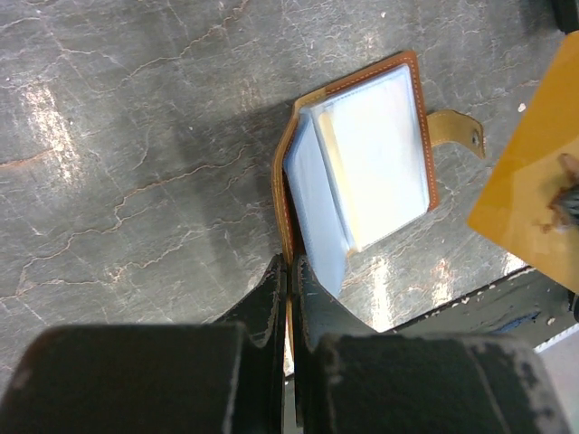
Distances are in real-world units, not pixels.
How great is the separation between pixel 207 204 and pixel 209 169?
0.061 ft

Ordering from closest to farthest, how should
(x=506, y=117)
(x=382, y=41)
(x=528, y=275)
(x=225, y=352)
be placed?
(x=225, y=352)
(x=382, y=41)
(x=506, y=117)
(x=528, y=275)

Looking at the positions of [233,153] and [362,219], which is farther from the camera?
[362,219]

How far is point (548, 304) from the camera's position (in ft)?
1.186

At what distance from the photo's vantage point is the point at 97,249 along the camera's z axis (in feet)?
0.554

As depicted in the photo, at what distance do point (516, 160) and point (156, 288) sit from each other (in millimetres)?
178

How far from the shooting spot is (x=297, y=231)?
0.133 meters

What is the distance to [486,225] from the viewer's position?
0.155m

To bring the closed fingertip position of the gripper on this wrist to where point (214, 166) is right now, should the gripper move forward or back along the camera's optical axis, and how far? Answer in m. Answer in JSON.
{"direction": "forward", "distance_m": 0.029}

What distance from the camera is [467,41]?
212 millimetres

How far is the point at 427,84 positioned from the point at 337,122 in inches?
2.59

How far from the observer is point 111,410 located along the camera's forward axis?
2.9 cm

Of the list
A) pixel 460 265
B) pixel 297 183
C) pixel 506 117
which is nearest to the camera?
pixel 297 183

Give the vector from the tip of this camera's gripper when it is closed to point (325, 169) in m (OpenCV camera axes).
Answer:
(0.018, -0.046, 0.043)

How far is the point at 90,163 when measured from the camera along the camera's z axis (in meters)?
0.155

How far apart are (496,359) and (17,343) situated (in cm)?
21.0

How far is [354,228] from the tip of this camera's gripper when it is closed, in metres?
0.085

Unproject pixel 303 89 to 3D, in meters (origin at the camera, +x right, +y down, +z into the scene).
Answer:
(0.004, -0.066, 0.182)

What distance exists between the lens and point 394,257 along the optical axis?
252 millimetres

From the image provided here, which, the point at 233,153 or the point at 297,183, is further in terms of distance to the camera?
the point at 233,153

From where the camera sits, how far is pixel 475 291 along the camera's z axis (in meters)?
0.307

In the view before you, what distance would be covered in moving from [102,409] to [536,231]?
155 millimetres

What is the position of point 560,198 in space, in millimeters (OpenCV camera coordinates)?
(95, -7, 126)

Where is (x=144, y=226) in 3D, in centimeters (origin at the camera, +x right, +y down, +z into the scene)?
(-7.4, 0.4, 17.4)

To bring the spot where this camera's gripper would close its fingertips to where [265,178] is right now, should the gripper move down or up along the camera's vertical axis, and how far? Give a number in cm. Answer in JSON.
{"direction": "up", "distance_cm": 4.1}

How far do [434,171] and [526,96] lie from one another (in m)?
0.092

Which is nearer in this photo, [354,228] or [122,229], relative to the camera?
[122,229]
